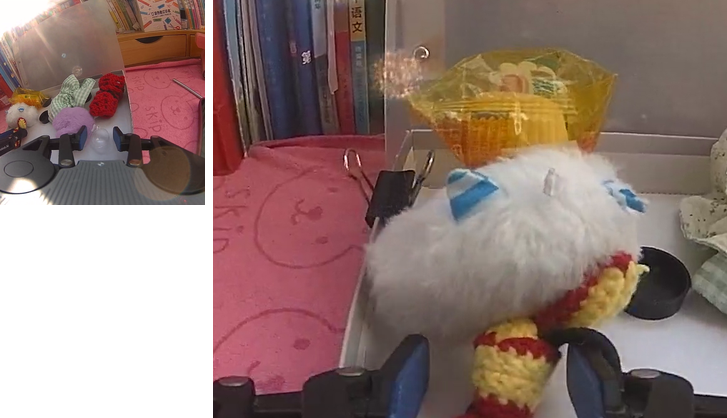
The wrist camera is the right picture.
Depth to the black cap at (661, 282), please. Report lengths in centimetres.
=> 20.5 cm
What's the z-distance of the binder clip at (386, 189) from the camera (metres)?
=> 0.213 m
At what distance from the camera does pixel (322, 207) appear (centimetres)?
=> 26.4 cm
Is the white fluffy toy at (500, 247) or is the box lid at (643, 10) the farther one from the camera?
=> the box lid
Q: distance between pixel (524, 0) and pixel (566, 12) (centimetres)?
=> 2.3 cm
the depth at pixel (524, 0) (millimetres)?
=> 262 mm
